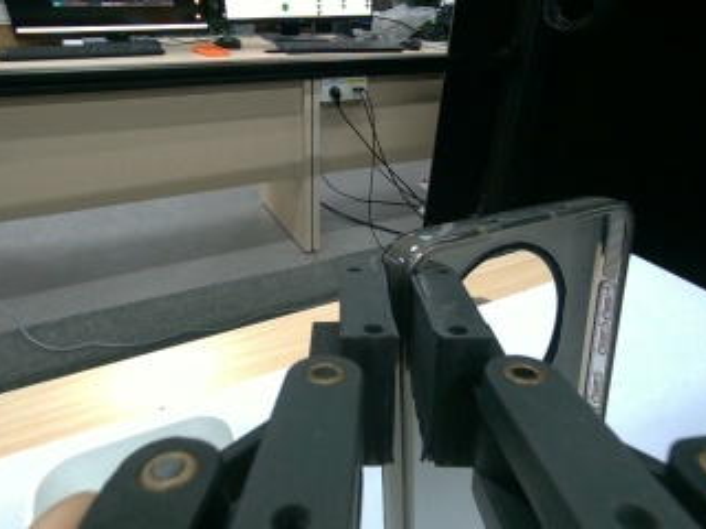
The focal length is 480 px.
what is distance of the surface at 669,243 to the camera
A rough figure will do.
Roughly 44 inches
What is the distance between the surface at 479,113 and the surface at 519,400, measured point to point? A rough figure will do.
Roughly 60 inches
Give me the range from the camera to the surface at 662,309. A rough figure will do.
Roughly 21 inches
